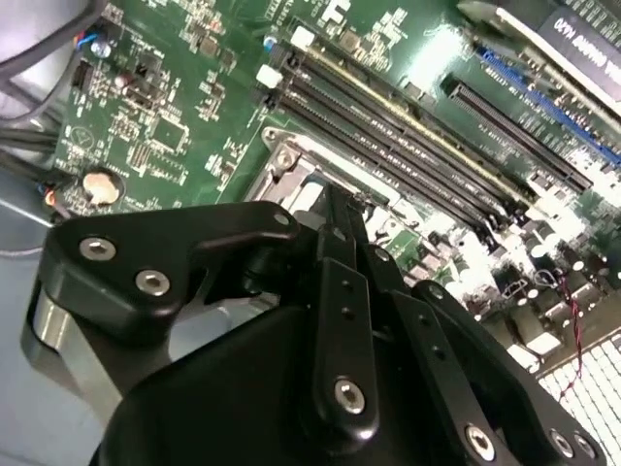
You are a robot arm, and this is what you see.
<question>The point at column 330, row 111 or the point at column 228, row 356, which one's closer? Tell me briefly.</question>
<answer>the point at column 228, row 356</answer>
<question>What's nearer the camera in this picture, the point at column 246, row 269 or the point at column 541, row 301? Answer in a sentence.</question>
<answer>The point at column 246, row 269 is in front.</answer>
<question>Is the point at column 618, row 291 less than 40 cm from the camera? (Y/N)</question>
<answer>Y.</answer>
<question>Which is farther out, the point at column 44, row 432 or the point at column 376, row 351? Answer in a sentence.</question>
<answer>The point at column 44, row 432 lies farther out.</answer>
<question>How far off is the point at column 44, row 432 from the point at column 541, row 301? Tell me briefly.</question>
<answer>Approximately 26.9 cm.</answer>
